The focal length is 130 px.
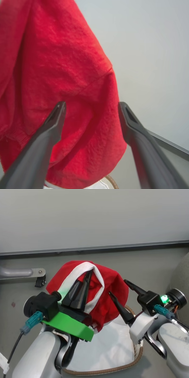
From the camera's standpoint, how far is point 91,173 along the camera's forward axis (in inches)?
5.67

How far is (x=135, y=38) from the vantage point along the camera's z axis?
1.601 feet

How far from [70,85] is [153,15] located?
1.490 ft

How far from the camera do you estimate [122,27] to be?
0.49 metres

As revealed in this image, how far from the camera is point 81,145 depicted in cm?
14.7

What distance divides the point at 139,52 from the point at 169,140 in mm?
421

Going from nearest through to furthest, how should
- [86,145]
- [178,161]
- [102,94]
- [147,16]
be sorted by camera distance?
1. [102,94]
2. [86,145]
3. [147,16]
4. [178,161]

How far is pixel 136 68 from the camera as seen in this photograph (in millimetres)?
538

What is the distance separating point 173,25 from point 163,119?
1.200 feet

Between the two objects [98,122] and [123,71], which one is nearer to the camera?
[98,122]

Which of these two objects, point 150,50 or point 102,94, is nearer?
point 102,94

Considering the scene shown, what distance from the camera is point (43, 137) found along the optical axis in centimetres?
7.2

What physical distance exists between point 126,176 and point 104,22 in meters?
0.63

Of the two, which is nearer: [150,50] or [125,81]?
[150,50]

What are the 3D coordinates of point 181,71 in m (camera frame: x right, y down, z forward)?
(0.302, -0.080, 0.464)

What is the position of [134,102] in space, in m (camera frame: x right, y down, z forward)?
(0.183, 0.035, 0.613)

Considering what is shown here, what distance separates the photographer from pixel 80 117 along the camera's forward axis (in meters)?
0.14

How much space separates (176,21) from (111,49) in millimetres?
238

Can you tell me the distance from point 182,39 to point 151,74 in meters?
0.15

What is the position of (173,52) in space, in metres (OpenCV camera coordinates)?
(0.267, -0.142, 0.451)

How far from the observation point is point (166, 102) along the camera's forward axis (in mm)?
538

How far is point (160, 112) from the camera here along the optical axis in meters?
0.57

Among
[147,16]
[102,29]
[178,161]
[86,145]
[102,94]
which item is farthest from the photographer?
[178,161]
